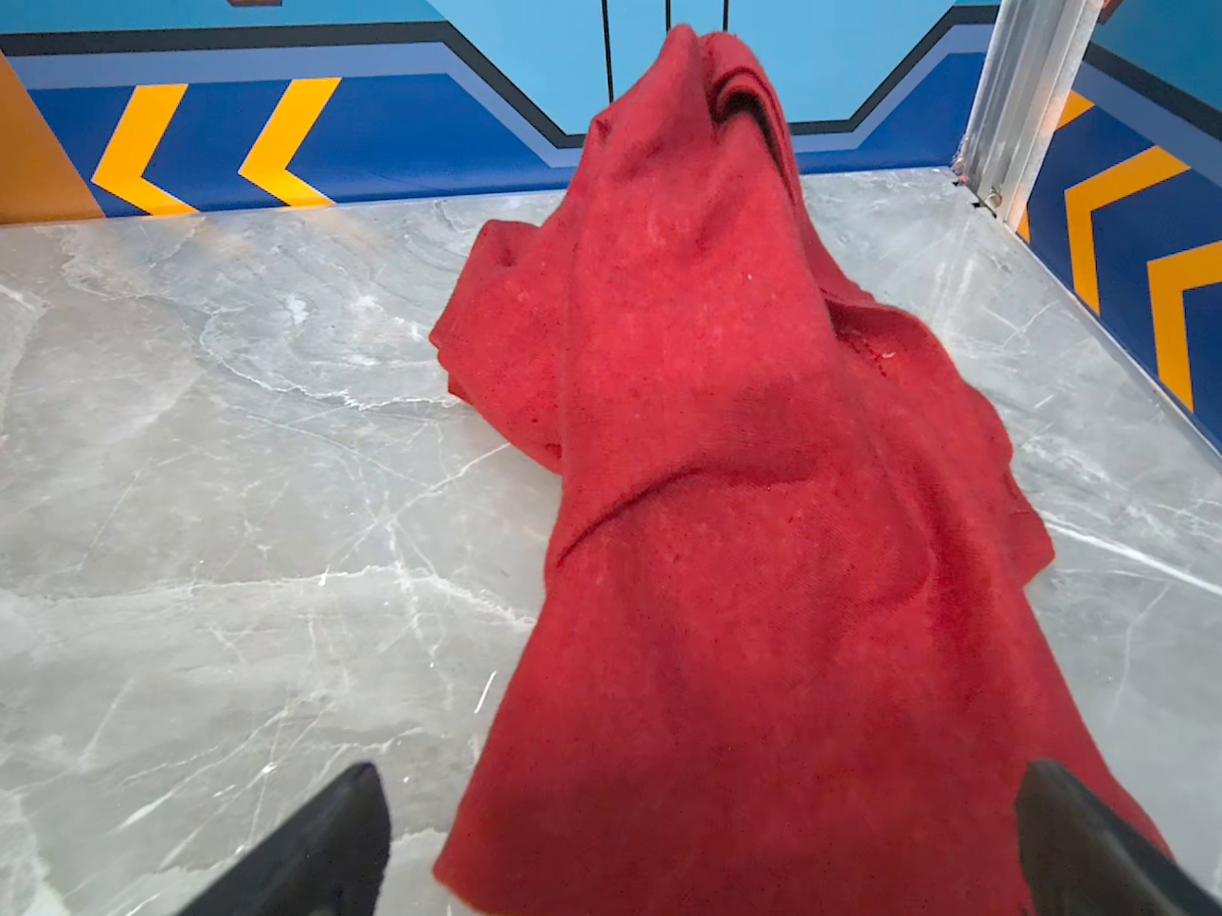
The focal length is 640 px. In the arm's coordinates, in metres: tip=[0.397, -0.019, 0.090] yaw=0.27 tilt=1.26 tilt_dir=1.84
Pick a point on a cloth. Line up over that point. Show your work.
Cloth: pixel (758, 568)
Going straight down, the gripper lands at: (691, 866)
Gap right in the picture ≈ 0.015 m
Gap up in the picture ≈ 0.049 m
Picture right, in the arm's axes = (cos(yaw), sin(yaw)) = (cos(0.27), sin(0.27)) = (0.964, 0.267)
Picture up, in the arm's axes = (-sin(yaw), cos(yaw)) = (-0.267, 0.964)
Move = gap right * picture right + gap up * picture up = 0.015 * (0.964, 0.267) + 0.049 * (-0.267, 0.964) = (0.001, 0.051) m
Target = tip + move = (0.397, -0.019) + (0.001, 0.051) = (0.398, 0.032) m
Length of the move = sqrt(0.001^2 + 0.051^2) = 0.051 m
Already lined up (within 0.02 m)? 0.051 >= 0.02, so no
